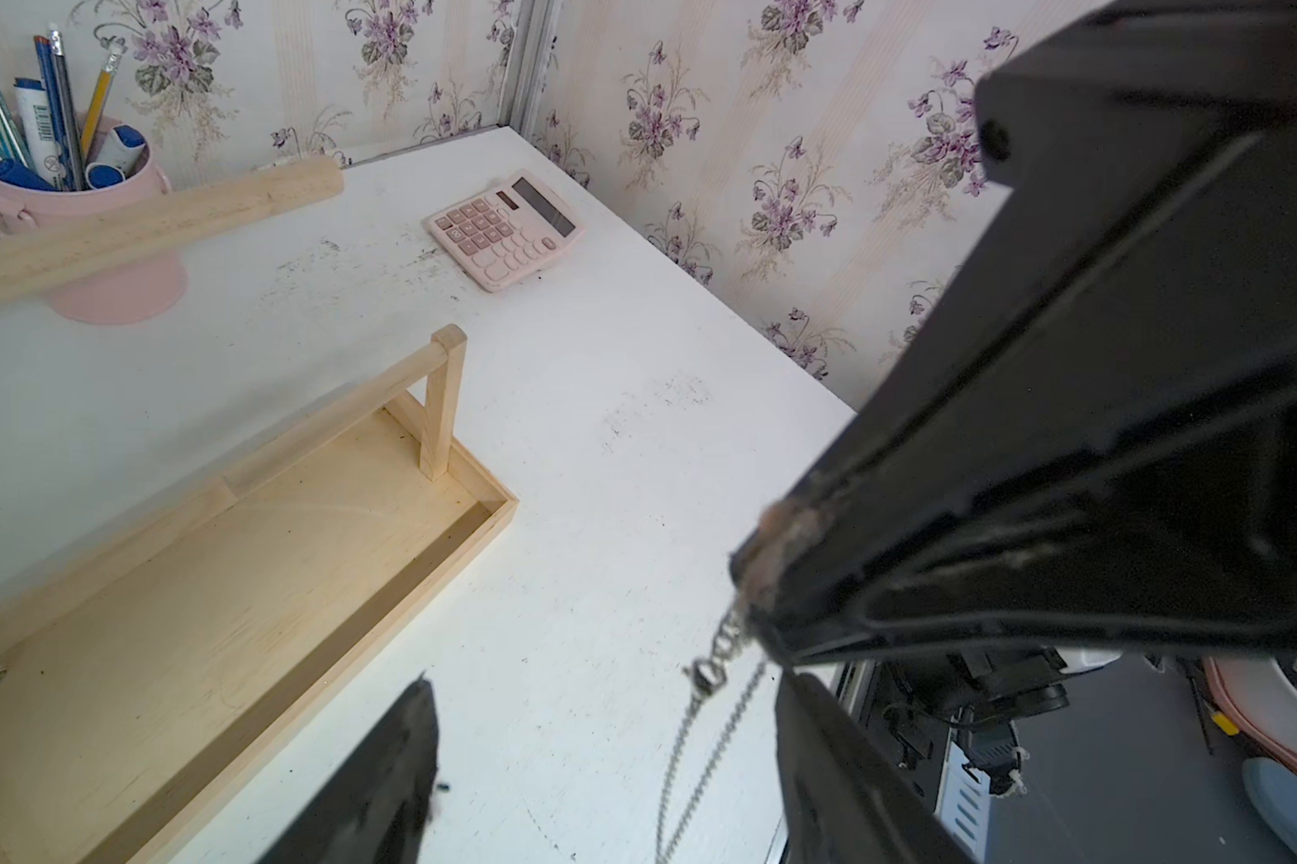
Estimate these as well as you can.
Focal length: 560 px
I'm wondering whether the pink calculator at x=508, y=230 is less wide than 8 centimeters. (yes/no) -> No.
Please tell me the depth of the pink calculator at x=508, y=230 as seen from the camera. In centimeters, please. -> 63.8
